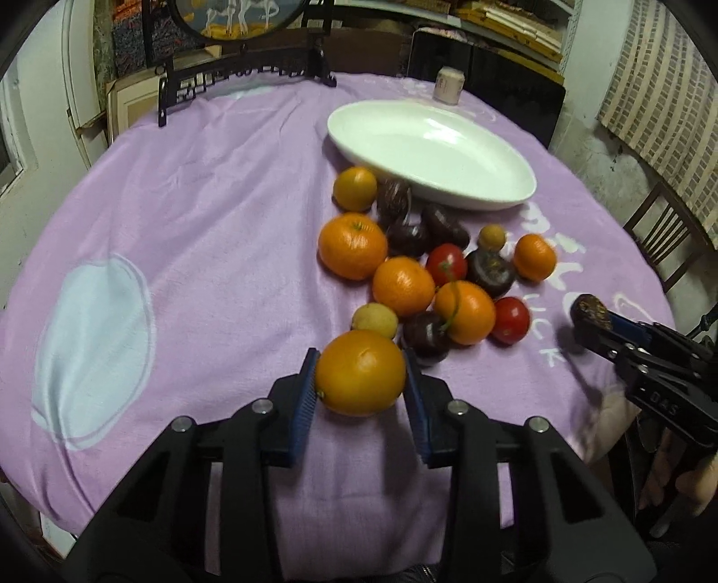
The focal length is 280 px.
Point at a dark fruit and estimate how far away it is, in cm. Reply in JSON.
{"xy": [489, 270], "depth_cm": 18.1}
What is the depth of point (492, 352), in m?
0.163
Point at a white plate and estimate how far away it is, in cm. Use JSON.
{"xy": [454, 163], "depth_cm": 30.4}
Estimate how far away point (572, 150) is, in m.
1.148
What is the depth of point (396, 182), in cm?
20.2
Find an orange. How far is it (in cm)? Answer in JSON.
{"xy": [352, 243], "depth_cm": 16.4}
